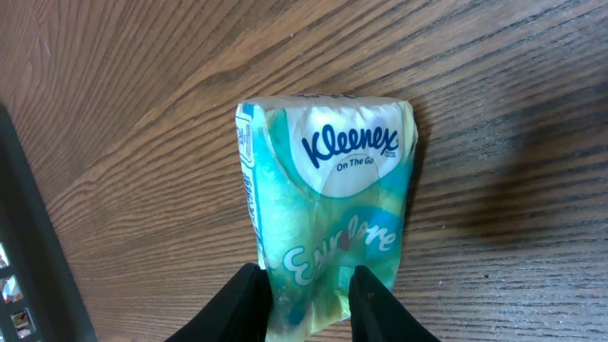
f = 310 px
Question: Up or down in my own frame, to aim at the mint-green packet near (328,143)?
(A) down (B) up
Answer: (B)

Question: What side-to-side motion aligns the claw with the mint-green packet?
Answer: Right by 0.3 in.

